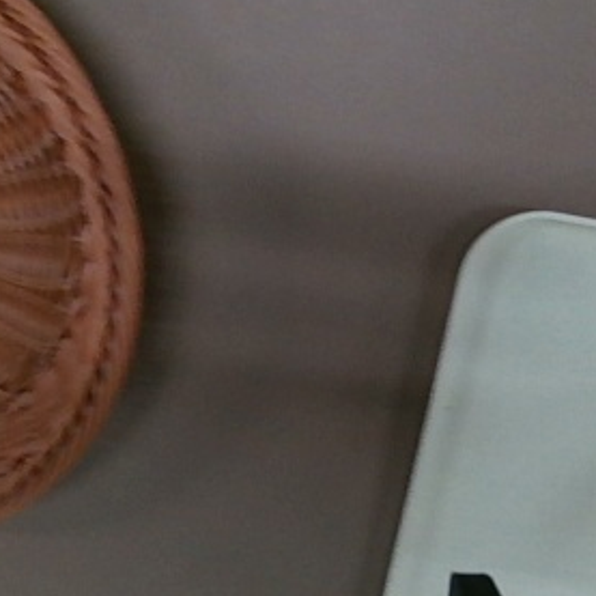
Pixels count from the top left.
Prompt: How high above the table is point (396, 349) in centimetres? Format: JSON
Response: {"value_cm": 0.0}

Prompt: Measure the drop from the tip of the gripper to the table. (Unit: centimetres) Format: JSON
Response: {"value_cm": 23.8}

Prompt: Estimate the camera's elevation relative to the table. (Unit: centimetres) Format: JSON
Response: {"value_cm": 37.5}

